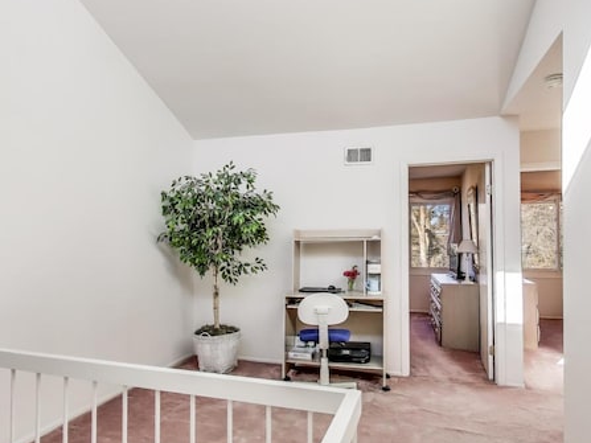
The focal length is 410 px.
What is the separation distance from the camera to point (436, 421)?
2826mm

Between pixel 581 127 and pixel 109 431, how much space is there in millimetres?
3052

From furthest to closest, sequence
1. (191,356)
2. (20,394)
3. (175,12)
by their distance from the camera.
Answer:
(191,356), (175,12), (20,394)

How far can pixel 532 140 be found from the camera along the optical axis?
4.72 meters

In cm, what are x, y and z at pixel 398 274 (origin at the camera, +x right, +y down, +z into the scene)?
(93, 49, 385)

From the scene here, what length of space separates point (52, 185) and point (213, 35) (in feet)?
5.03

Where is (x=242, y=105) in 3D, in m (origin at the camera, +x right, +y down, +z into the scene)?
(-0.48, -1.04, 3.72)

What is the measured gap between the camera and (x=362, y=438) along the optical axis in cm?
254

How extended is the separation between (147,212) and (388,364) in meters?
2.55

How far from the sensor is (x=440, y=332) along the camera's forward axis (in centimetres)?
490

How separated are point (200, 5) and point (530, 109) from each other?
2.68 m

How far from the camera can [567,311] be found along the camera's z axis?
2133 mm

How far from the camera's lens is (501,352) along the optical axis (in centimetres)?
358

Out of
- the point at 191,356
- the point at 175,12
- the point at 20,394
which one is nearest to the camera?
the point at 20,394

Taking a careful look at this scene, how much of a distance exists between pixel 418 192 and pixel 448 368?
3.47 m

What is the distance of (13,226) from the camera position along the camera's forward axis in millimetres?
2253

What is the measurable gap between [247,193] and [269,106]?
812 mm

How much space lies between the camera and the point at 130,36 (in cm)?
305

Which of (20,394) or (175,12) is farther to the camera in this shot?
(175,12)

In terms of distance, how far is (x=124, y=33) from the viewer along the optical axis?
304 cm

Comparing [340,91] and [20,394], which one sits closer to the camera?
[20,394]

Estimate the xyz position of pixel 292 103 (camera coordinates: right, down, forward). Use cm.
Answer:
(-3, -103, 367)
